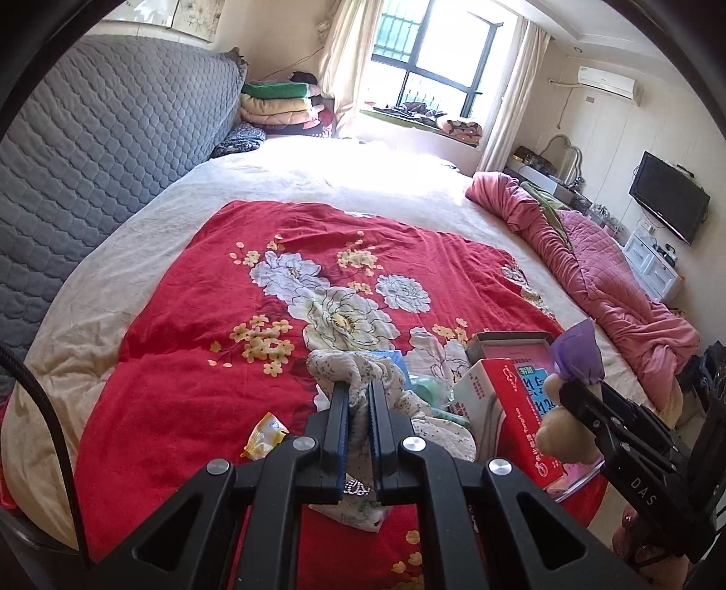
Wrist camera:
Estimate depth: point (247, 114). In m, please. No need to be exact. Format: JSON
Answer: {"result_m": 1.3}
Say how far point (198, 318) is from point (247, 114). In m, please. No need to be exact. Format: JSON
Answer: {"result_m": 1.7}
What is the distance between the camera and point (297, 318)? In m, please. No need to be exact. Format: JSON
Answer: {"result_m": 0.4}
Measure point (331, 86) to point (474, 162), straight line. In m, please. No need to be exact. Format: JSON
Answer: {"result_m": 1.8}
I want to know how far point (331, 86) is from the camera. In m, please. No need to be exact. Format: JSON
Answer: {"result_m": 1.9}
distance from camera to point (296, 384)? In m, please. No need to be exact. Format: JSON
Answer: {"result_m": 0.3}
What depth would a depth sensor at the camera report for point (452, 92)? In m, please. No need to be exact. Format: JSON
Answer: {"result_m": 2.6}
